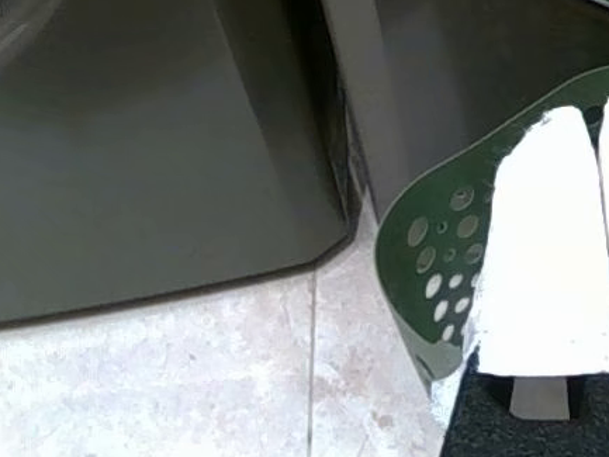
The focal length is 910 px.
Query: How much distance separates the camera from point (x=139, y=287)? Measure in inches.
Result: around 35.3 in
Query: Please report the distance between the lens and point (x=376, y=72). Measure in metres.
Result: around 0.677 m
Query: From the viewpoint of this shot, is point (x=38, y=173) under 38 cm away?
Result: no
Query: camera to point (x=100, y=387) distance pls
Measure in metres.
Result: around 0.883 m
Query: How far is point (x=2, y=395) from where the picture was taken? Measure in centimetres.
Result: around 90.1 cm
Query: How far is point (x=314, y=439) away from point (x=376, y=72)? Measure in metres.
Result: around 0.320 m
